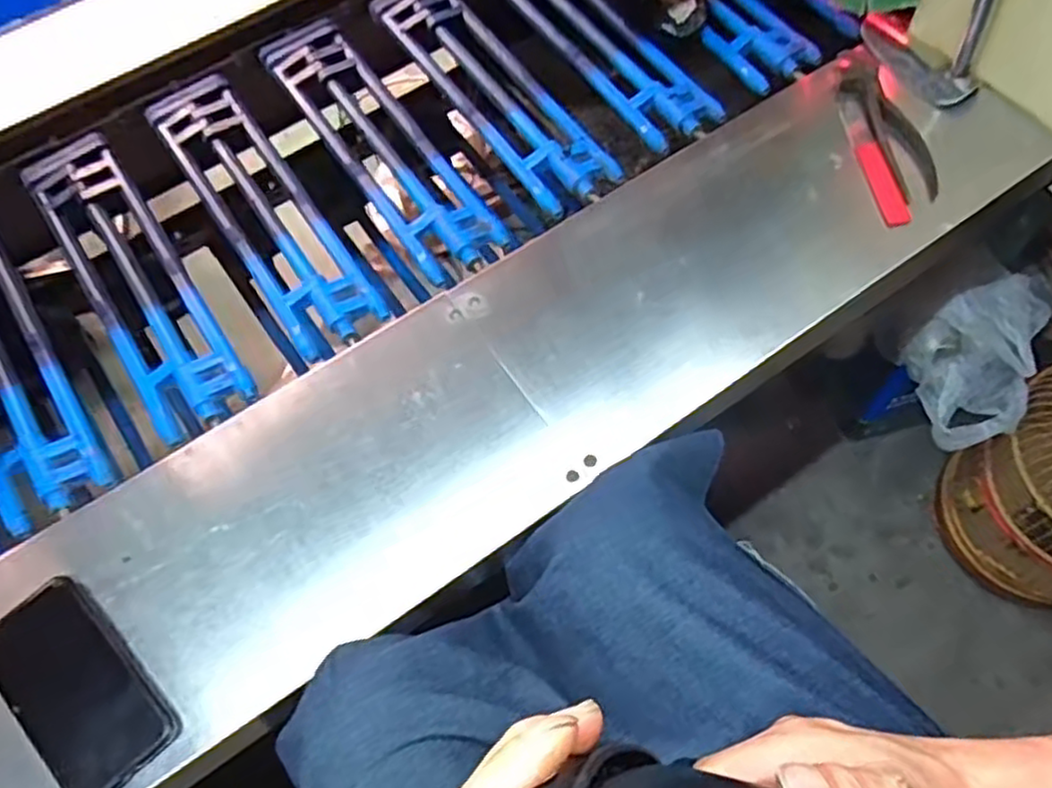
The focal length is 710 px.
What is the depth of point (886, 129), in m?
0.68
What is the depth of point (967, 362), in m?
0.89
